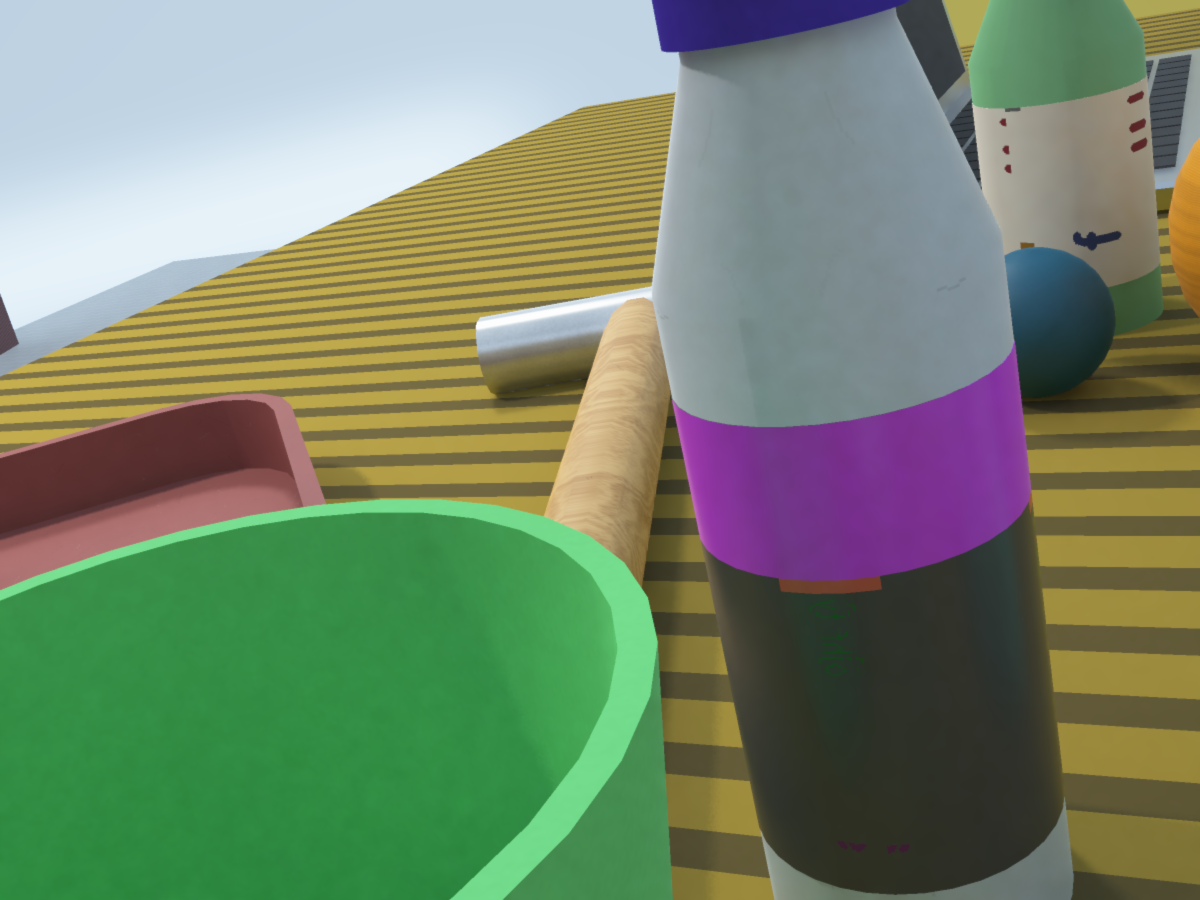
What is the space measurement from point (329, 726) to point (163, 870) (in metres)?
0.024

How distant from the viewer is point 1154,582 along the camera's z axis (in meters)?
0.273

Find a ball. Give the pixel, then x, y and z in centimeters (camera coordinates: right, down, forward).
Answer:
(1057, 319), at (11.6, -3.3, 35.1)

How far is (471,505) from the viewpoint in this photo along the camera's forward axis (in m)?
0.136

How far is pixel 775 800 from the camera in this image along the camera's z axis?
19.0cm

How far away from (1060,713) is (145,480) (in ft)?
1.029

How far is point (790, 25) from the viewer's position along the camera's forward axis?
5.95 inches

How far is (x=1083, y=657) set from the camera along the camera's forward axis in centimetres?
25.4

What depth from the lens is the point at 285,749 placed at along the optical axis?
5.86 inches

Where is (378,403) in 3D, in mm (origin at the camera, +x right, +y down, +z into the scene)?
(-80, -17, 502)

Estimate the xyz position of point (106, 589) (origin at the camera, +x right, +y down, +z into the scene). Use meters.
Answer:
(-0.051, 0.014, 0.143)

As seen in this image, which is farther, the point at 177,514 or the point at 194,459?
the point at 194,459

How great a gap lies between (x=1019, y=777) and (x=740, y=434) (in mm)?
60

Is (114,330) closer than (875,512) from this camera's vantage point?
No

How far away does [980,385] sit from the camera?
0.536ft

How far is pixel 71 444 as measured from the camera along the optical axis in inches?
17.41

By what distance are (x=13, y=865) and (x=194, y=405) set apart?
32.1 centimetres

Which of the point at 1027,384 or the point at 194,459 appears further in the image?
the point at 194,459
